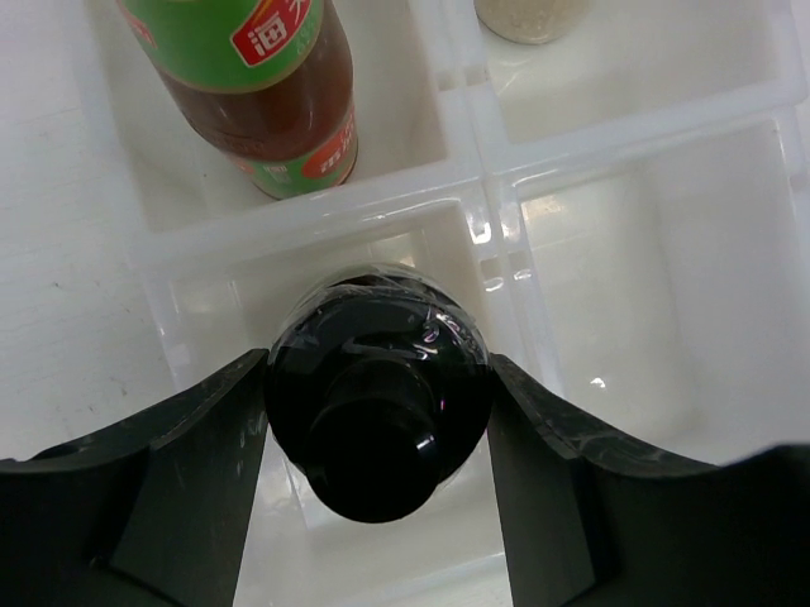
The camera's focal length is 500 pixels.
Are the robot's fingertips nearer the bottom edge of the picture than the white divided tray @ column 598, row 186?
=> yes
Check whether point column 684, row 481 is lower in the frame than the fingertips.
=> yes
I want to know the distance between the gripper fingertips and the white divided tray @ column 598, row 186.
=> 170 millimeters
